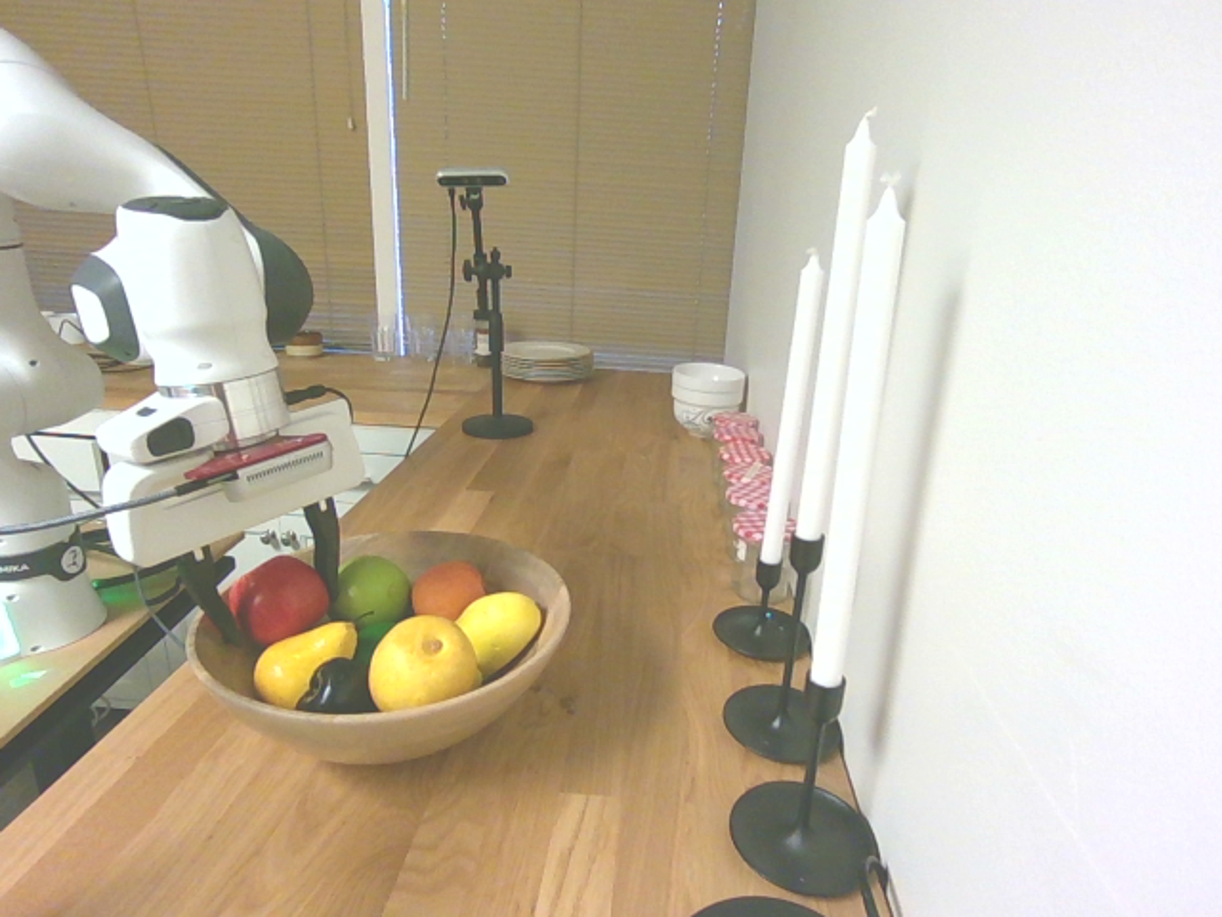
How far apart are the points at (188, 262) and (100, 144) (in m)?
0.260
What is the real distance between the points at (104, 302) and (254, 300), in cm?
10.6
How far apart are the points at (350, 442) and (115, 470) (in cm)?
17.9
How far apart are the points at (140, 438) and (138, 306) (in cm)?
9.5
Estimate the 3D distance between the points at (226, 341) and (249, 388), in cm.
3.8
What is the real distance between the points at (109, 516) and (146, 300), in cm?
15.7
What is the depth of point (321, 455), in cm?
64.2
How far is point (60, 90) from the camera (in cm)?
66.4
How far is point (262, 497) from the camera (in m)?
0.606
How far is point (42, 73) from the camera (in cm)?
66.7
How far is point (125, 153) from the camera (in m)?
0.675
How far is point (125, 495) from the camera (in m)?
0.523
